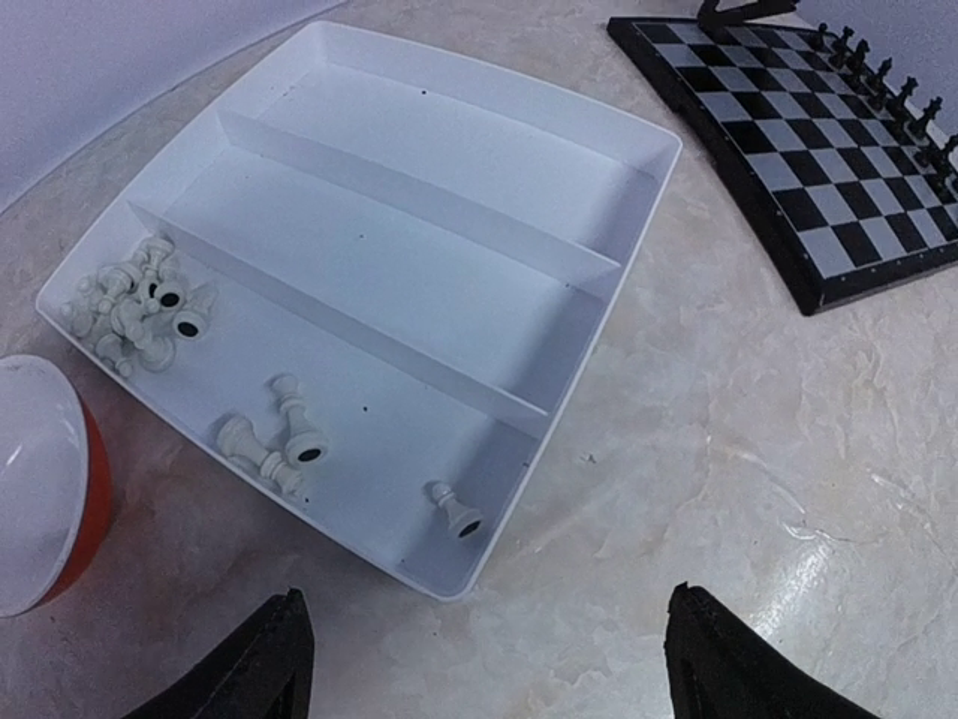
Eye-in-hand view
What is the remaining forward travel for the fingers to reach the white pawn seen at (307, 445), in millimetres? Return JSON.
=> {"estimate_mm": 112}
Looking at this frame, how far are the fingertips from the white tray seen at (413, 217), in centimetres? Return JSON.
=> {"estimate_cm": 22.6}
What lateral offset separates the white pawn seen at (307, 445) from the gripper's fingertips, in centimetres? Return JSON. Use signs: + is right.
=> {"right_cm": -7.3}
